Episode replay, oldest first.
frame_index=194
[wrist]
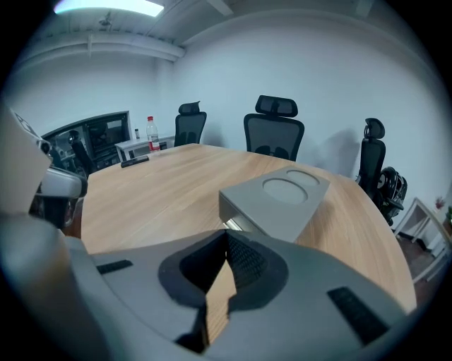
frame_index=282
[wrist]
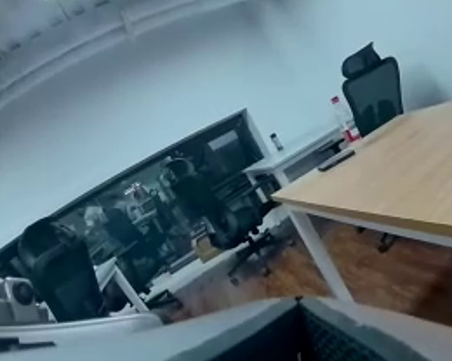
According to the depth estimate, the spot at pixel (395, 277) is 1140 millimeters from the camera.
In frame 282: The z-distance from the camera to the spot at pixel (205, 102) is 2885 millimeters.
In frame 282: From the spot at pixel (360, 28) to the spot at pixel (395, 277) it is 1968 millimeters.
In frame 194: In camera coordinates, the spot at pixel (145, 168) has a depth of 409 millimeters.
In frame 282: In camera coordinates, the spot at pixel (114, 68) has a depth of 2729 millimeters.
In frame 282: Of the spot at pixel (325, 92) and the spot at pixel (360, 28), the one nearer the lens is the spot at pixel (360, 28).
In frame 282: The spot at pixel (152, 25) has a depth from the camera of 2239 millimeters.
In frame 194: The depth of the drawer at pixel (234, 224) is 135 millimeters.
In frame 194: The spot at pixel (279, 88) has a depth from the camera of 943 millimeters.
